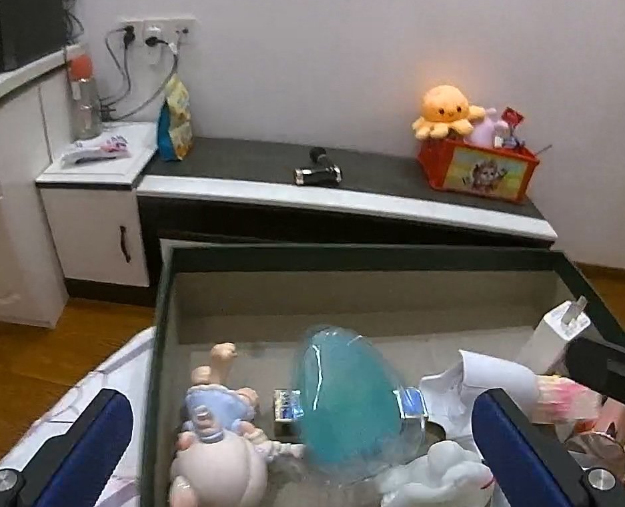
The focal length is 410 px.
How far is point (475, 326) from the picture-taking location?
27.5 cm

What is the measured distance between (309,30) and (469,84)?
1.730 ft

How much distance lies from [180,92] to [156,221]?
37.6 centimetres

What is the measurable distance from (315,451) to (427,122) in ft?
3.646

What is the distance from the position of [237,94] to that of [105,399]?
4.019 ft

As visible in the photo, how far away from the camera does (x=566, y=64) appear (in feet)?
3.615

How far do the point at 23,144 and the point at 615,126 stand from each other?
1.953 metres

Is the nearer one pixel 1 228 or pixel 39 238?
pixel 1 228

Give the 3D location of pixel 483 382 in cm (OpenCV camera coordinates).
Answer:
(8.1, 6.0, 17.5)

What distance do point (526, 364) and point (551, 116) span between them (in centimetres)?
133.4

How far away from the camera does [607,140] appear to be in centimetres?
125.7

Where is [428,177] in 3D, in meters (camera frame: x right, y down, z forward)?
(0.354, -0.234, 1.210)

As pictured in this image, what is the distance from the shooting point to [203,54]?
1.104 meters

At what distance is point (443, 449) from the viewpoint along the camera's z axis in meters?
0.146

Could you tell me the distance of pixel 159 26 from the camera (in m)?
1.031

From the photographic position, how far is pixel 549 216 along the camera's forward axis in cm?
146.1

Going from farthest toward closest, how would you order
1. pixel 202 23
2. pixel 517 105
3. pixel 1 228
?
1. pixel 517 105
2. pixel 202 23
3. pixel 1 228

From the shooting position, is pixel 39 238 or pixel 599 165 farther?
pixel 599 165

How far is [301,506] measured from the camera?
0.545 feet

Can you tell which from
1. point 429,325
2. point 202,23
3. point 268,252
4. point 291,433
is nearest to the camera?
point 291,433

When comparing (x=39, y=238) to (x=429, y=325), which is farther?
(x=39, y=238)

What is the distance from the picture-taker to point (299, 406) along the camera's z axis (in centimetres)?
18.4

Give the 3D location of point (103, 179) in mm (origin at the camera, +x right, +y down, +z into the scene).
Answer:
(-522, -191, 926)
